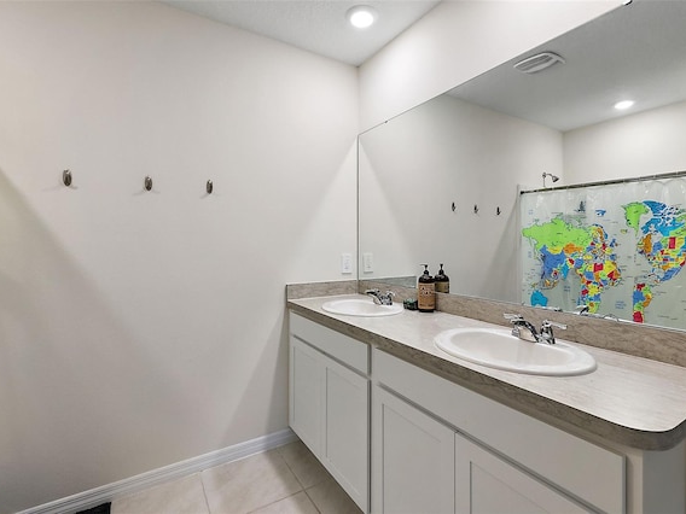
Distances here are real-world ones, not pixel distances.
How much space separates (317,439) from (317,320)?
609 mm

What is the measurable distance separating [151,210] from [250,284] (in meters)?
0.63

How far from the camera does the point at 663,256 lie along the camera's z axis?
1040mm

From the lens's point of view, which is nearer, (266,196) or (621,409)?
(621,409)

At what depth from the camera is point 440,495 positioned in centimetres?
107

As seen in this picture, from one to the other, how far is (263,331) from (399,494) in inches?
44.9

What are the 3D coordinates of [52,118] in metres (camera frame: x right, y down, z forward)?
(-1.27, -0.60, 1.57)

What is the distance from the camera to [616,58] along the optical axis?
1.14m

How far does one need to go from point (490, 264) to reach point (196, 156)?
1592mm

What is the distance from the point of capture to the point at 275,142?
82.1 inches

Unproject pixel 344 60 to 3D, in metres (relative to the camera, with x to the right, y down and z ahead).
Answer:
(0.01, -1.29, 2.29)

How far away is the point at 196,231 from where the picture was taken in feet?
6.14

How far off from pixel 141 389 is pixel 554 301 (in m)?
1.94

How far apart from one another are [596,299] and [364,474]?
43.7 inches

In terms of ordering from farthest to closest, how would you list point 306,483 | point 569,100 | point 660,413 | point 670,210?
point 306,483 → point 569,100 → point 670,210 → point 660,413

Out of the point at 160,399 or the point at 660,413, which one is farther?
the point at 160,399

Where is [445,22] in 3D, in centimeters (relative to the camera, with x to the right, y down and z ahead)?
(51, -117, 172)

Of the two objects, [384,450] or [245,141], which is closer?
[384,450]

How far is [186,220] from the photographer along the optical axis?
1.85m

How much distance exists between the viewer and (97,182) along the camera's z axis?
1.65 m

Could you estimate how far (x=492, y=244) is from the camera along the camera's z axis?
5.24 feet

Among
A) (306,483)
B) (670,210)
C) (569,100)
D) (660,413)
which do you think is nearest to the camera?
(660,413)

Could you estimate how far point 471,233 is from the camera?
1695mm
